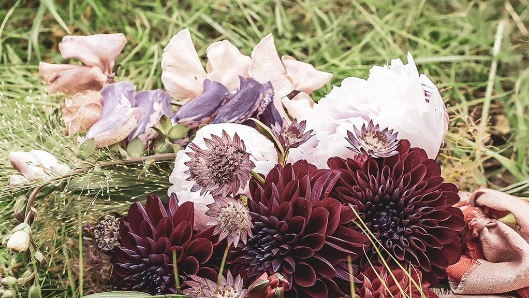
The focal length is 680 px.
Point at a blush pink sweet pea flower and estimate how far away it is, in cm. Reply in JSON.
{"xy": [92, 59], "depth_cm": 54.2}
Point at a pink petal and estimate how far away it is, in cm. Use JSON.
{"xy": [181, 68], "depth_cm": 52.8}
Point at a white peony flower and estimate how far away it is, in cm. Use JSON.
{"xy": [379, 107], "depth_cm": 48.8}
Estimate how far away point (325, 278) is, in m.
0.445
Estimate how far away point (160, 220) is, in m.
0.455
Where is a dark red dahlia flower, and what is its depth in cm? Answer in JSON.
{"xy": [298, 235], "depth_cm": 43.4}
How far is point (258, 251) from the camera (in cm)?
44.3
